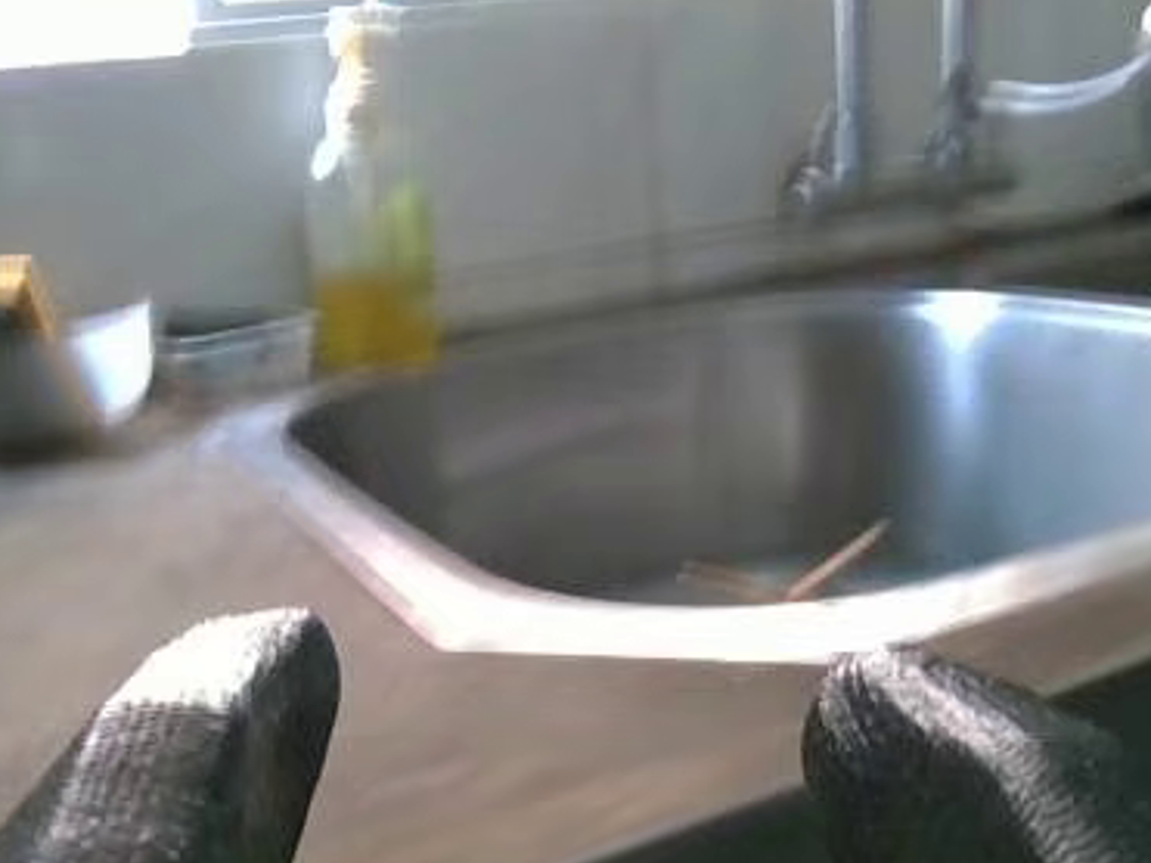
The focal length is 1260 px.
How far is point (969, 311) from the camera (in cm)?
74.4
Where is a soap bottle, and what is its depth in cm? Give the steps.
Location: (370, 240)
Edges: (353, 11), (379, 364)
Size in the image = sqrt((379 - 353)^2 + (364 - 11)^2) = 354 px
True size: about 19.1 cm
Distance from the camera = focal length * true size / size in the image = 1260 * 19.1 / 354 = 68.0 cm
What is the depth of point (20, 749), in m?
0.301
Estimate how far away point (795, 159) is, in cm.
88.0
